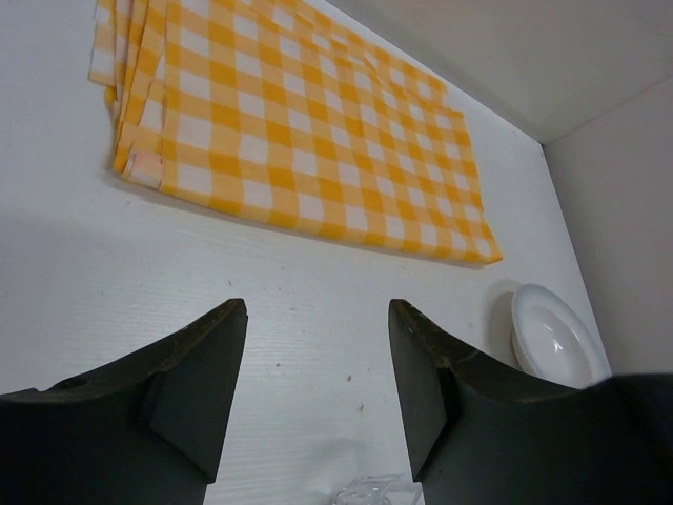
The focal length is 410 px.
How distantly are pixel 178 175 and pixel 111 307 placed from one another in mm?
103

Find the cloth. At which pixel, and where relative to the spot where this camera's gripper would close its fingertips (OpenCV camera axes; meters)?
[296, 126], offset (-0.036, -0.144, 0.251)

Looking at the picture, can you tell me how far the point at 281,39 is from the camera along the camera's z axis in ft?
1.432

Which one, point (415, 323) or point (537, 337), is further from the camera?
point (537, 337)

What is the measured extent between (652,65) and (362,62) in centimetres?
54.9

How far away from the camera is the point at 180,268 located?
0.983 feet

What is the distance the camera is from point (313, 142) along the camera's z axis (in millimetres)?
407

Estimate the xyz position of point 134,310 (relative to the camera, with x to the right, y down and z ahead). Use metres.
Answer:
(-0.136, 0.035, 0.271)

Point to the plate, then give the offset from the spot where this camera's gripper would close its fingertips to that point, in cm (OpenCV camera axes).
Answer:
(552, 337), offset (29.6, 9.1, 40.6)

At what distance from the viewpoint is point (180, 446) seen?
84 millimetres

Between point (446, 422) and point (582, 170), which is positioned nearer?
point (446, 422)

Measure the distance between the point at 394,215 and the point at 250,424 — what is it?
25.1 cm

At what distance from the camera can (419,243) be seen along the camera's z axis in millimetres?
445

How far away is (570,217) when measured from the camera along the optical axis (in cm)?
82.7

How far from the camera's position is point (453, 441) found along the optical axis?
74 mm

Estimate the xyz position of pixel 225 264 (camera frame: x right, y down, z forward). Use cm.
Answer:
(-8.9, 0.5, 32.3)

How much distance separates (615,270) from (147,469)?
0.863m

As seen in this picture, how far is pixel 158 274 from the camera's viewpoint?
28.9 centimetres

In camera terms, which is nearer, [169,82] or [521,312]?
[169,82]
